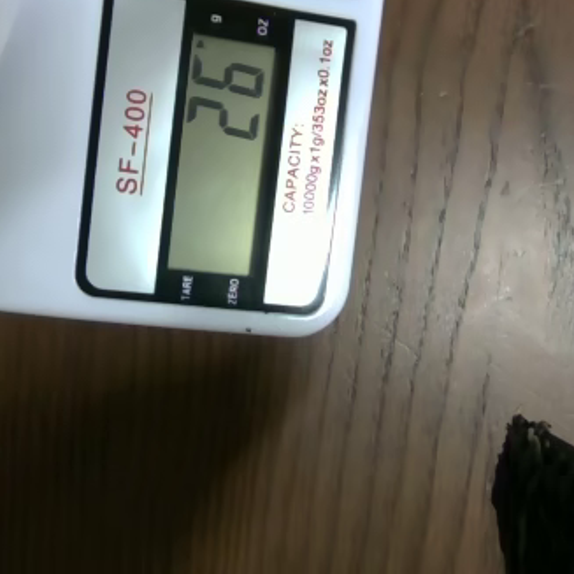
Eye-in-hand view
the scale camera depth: 12.5 centimeters
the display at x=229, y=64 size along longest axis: 5.2 centimeters
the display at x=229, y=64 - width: 1.9 centimeters
